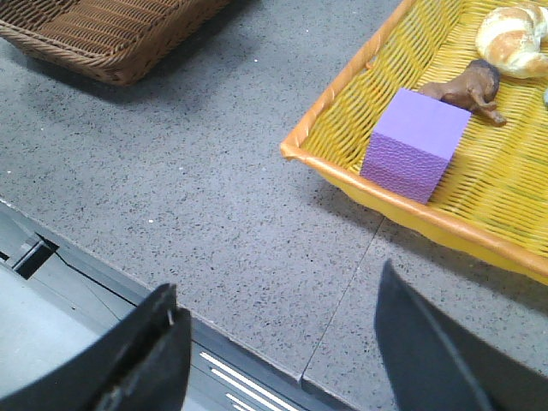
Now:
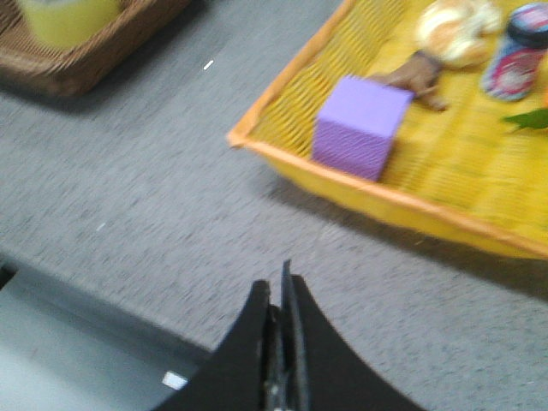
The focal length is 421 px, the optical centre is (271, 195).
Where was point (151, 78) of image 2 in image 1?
[201, 70]
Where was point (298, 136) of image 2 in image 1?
[349, 145]
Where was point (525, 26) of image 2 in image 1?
out of view
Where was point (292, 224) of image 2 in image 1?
[339, 234]
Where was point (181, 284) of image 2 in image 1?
[227, 287]
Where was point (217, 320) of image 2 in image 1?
[264, 326]
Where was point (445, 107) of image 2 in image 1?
[504, 121]
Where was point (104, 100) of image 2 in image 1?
[153, 91]
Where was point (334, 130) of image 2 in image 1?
[392, 144]
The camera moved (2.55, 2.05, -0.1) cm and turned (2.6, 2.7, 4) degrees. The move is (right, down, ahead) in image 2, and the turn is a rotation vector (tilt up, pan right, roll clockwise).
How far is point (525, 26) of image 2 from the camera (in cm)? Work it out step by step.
Same point in image 1: out of view, so can't triangulate
Depth by eye: about 37.5 cm
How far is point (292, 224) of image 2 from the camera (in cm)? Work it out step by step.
Same point in image 1: (339, 234)
Lens distortion: small
Without the rotation = (339, 234) rotated by (-2.6, -2.7, -4) degrees = (322, 249)
Parallax in x = 322 - 292 = 30 px
Pixels from centre = 322 - 271 = 51 px
Depth = (focal length * move right - pixels from centre * move ahead) / parallax = (421 * 2.55 - 51 * (-0.1)) / 30 = (1073.55 - (-5.1)) / 30 = 1078.65 / 30 = 36.0 cm
